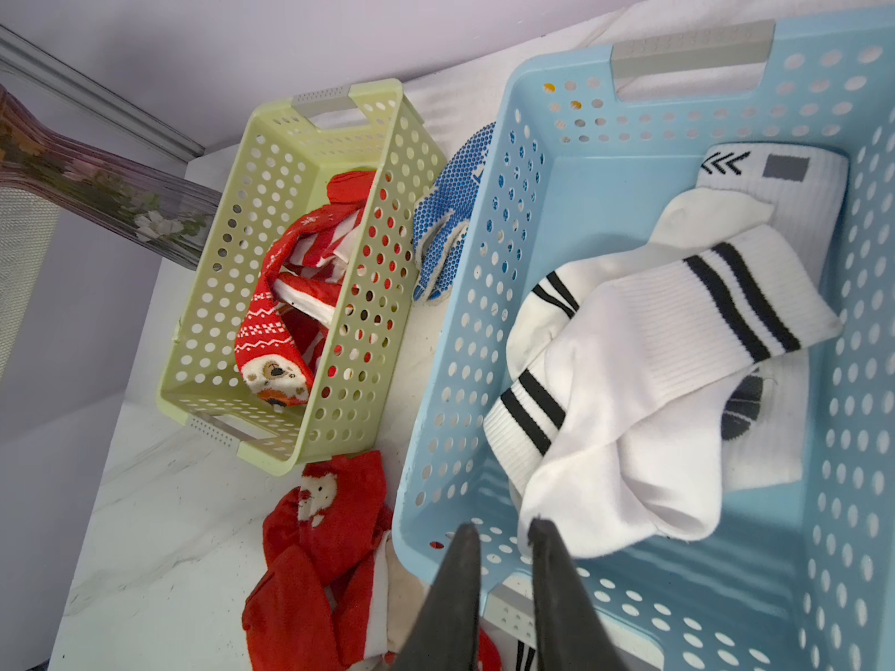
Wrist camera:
Should a centred tool travel towards or away from the right side of the frame to grab the white sock at (673, 327)?
Answer: Towards.
Would the blue basket at (789, 590) sit on the left once the photo is rotated through 180 degrees?
Answer: Yes.
